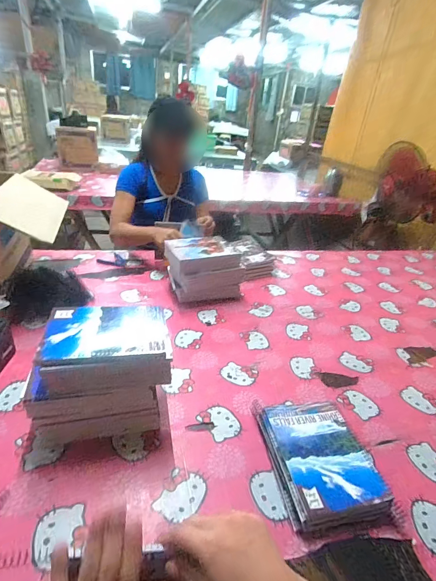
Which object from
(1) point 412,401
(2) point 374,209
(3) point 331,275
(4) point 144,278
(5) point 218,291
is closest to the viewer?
(1) point 412,401

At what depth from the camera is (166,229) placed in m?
1.133

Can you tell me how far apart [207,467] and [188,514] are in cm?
8.2

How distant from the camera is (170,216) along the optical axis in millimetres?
1414

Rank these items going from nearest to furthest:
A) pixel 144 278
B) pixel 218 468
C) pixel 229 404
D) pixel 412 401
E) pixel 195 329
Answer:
pixel 218 468, pixel 229 404, pixel 412 401, pixel 195 329, pixel 144 278

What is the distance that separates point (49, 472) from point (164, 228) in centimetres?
80.4

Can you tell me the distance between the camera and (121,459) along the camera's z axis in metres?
0.561

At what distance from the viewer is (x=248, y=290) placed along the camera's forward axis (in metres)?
1.136

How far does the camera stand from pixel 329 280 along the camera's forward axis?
1311 mm

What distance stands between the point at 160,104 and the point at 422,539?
1.498 metres

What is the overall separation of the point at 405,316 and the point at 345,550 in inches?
33.35

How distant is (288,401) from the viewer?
71.3 centimetres

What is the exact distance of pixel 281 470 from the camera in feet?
1.793

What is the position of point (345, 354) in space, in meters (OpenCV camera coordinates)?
(0.346, 0.175, 0.886)

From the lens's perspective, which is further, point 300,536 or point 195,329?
point 195,329

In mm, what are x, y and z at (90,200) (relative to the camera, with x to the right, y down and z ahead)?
(-832, -589, 2131)

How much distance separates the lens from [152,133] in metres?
1.336

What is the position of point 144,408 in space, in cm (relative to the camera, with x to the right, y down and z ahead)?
(-13.3, 21.4, 58.8)

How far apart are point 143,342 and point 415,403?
2.112 feet

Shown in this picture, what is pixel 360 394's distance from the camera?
76.4cm

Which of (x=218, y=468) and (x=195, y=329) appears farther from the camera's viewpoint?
(x=195, y=329)

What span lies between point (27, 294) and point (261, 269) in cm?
77.4

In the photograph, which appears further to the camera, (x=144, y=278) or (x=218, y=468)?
(x=144, y=278)
